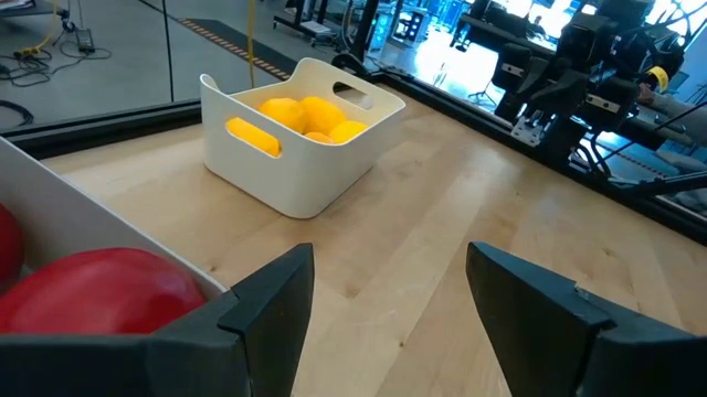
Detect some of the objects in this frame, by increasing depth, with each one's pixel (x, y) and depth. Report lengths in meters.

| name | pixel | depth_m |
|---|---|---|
| red ball | [117, 290] | 0.106 |
| white box | [55, 218] | 0.165 |
| white plastic basket | [307, 176] | 0.284 |
| yellow ball | [256, 137] | 0.310 |
| yellow ball | [287, 111] | 0.375 |
| yellow ball | [345, 131] | 0.381 |
| yellow ball | [323, 116] | 0.410 |

